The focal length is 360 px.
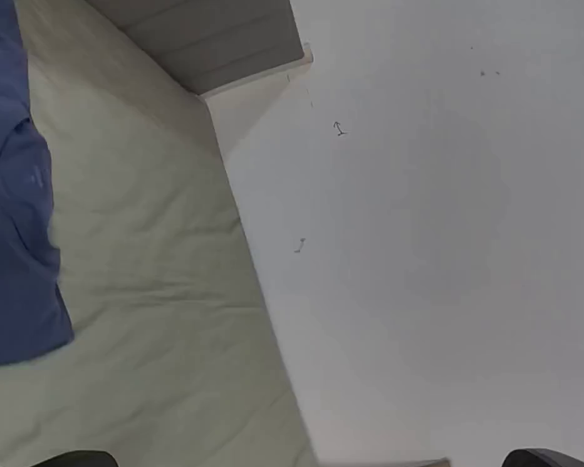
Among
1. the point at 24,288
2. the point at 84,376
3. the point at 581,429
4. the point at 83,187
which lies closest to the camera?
the point at 24,288

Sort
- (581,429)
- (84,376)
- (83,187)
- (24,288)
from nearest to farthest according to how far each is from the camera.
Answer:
(24,288)
(84,376)
(83,187)
(581,429)

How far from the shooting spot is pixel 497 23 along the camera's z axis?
1034 millimetres

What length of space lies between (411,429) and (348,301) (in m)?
0.539

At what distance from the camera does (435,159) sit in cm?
108.2

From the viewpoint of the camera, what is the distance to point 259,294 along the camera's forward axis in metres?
1.098

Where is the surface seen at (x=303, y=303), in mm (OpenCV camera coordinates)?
(37, 227, 1148)

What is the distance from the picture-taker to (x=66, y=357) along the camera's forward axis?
1.032 ft

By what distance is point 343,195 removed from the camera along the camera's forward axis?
44.38 inches

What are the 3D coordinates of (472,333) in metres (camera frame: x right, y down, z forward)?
(0.608, 0.323, 1.065)

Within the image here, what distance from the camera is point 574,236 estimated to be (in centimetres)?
100.0

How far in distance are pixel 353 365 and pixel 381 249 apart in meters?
0.401

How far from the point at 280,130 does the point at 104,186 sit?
760 mm

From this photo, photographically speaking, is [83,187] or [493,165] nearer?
[83,187]

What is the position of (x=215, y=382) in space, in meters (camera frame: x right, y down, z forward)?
(-0.149, 0.279, 0.625)

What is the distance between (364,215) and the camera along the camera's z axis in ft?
3.669

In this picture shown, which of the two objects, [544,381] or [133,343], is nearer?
[133,343]

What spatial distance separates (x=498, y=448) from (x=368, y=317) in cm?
76.7

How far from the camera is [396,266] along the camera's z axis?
43.47 inches

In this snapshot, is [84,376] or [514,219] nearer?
[84,376]

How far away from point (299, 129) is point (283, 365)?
2.542 ft

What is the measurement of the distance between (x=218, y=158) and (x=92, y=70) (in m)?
0.617

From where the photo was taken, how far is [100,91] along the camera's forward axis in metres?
0.525
